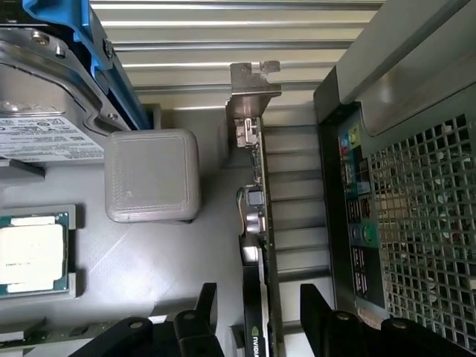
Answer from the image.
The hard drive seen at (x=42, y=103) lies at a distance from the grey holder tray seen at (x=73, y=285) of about 13.4 cm.
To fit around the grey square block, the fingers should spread 2.8 cm.
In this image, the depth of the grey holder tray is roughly 19.7 cm.
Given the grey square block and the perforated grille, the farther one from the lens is the perforated grille.
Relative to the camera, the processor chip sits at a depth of 19.4 cm.
